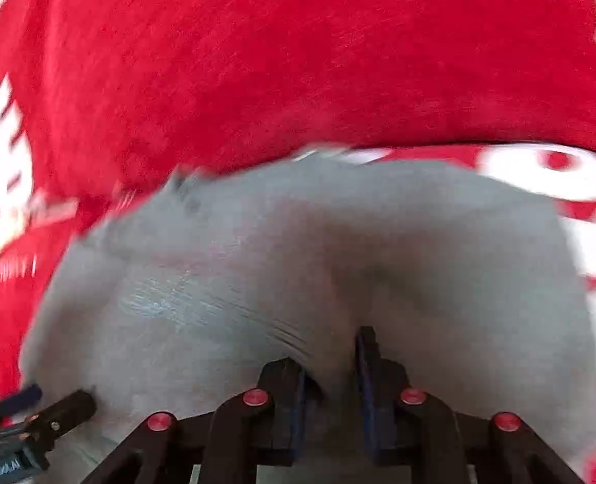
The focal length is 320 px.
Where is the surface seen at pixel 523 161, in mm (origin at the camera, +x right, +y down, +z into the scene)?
(168, -64, 189)

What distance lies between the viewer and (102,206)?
385 millimetres

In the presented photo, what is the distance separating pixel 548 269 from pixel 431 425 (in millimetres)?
127

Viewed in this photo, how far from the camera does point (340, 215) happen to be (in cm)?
20.2

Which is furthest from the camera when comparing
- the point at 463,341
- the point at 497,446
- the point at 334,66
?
the point at 334,66

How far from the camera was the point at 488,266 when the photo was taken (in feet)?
0.47

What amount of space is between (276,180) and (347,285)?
124 millimetres

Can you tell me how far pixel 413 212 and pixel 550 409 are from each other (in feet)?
0.45

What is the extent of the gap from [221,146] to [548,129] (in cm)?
27.4

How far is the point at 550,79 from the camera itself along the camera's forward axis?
144 millimetres

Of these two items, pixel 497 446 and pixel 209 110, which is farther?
pixel 209 110

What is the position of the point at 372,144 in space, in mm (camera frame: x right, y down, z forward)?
(58, -78, 238)

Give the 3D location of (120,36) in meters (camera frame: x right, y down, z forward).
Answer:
(-0.149, -0.167, 0.187)

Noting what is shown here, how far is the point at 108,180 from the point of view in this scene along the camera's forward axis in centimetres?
32.9

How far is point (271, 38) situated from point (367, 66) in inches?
2.67

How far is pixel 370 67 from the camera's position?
18.4cm

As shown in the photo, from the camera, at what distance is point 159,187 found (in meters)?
0.32

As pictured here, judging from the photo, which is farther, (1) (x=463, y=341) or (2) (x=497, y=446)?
(1) (x=463, y=341)

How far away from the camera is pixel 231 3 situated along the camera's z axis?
165 millimetres

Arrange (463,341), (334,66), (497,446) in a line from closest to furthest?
(497,446), (463,341), (334,66)

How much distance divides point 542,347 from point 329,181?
0.587ft

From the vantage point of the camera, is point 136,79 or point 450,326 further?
point 136,79

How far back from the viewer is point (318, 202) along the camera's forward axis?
0.715 ft
